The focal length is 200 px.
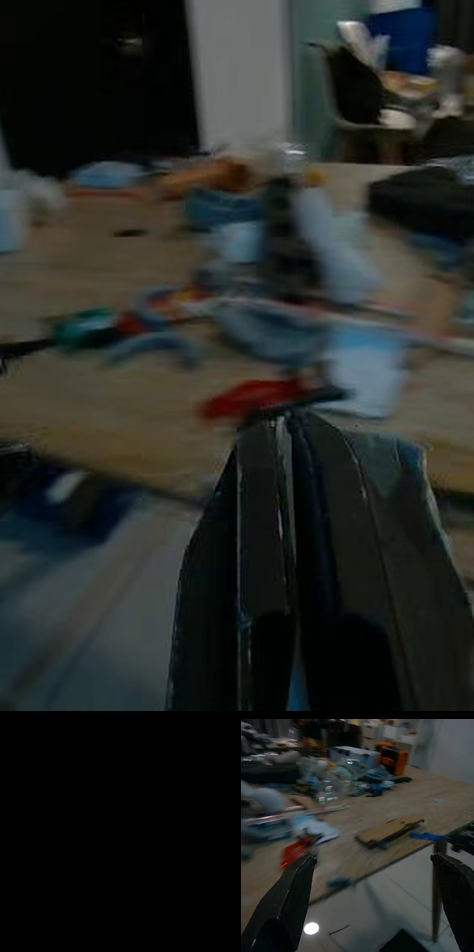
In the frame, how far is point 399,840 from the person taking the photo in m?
0.341

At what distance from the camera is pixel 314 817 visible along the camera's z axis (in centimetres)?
37.6

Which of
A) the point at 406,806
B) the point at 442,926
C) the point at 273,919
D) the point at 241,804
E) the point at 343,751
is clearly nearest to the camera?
the point at 273,919

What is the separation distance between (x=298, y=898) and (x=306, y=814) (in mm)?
304

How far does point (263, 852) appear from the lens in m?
0.286

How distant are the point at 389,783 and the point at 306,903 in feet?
1.627

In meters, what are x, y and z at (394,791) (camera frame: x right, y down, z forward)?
(0.100, -0.120, 0.538)

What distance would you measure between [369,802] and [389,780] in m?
0.156

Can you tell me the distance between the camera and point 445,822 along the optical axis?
1.327 ft

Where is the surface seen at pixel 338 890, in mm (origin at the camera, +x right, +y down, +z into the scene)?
(-23, 68, 246)

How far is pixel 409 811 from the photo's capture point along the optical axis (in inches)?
17.13

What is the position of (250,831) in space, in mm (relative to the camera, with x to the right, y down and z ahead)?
(-163, -6, 303)

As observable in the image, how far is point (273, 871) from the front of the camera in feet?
0.845

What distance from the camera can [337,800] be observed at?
0.448m

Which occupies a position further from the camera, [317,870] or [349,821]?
[349,821]

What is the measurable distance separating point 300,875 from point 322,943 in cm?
89.1

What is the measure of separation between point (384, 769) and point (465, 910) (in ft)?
1.907

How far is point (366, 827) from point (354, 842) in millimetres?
56

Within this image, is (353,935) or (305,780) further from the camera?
(353,935)

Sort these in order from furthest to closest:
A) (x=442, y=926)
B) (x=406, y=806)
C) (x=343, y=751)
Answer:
1. (x=442, y=926)
2. (x=343, y=751)
3. (x=406, y=806)

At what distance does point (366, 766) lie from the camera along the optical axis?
70.0 centimetres

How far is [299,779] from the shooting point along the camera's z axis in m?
0.509

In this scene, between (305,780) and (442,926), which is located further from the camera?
(442,926)
